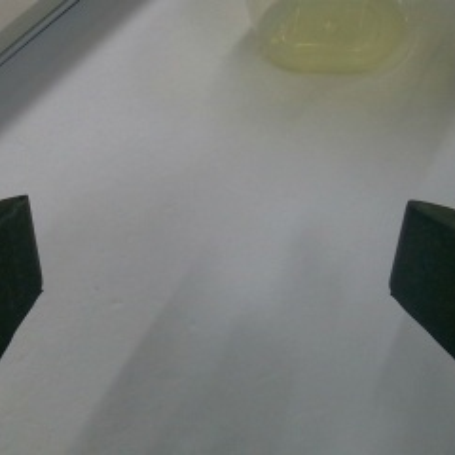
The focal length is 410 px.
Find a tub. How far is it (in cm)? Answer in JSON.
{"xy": [330, 31], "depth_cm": 20.3}
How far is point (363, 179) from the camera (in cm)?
15.8
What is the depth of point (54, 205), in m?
0.171
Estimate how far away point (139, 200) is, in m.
0.167
